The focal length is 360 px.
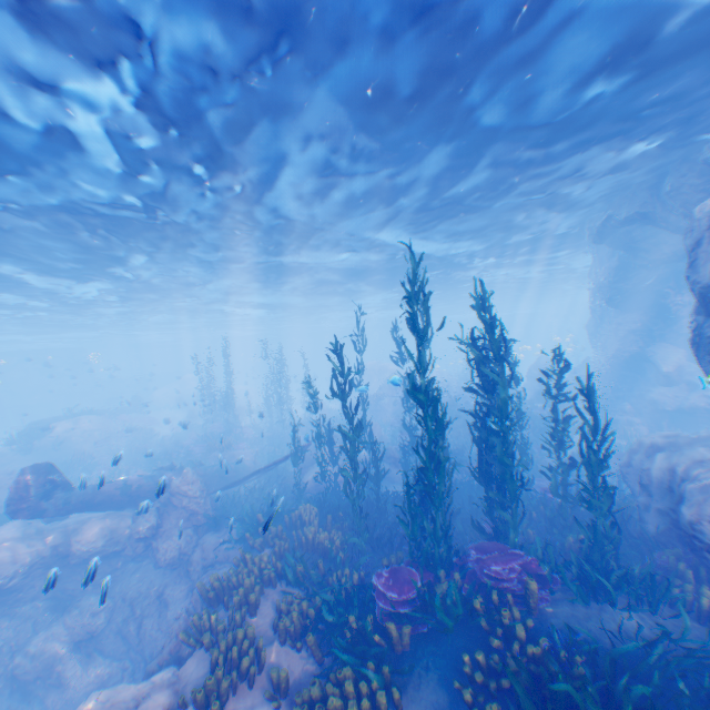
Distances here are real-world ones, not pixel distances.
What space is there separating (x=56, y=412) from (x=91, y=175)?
4731 cm

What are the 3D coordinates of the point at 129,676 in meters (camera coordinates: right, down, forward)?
(-8.06, 11.47, 12.68)

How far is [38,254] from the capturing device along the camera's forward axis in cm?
1741

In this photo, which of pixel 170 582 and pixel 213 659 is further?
pixel 170 582

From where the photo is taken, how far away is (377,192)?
1395 cm

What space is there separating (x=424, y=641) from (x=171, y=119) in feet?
43.0

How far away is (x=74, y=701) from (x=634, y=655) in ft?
55.8

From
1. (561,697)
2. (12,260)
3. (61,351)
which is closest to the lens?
(561,697)

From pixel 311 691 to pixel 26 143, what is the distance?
14193 millimetres

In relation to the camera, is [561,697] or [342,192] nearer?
[561,697]

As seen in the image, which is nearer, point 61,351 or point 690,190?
point 690,190

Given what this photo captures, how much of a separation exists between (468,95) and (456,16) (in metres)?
2.40

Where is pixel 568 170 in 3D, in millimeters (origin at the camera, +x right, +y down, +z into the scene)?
(8130, -7032, 13516)

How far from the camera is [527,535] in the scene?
1036 centimetres

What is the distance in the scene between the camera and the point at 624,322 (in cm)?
2283

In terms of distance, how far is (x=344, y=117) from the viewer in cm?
940

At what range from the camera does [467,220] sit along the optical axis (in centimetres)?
1791

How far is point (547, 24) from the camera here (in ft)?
23.6

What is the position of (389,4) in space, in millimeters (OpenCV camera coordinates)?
(638, -6389, 6480)

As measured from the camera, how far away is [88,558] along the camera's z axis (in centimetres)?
1339

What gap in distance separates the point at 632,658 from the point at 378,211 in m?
15.6

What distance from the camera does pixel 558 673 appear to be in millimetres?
5129

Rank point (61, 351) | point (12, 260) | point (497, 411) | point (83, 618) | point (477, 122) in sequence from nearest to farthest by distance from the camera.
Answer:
point (497, 411)
point (477, 122)
point (83, 618)
point (12, 260)
point (61, 351)
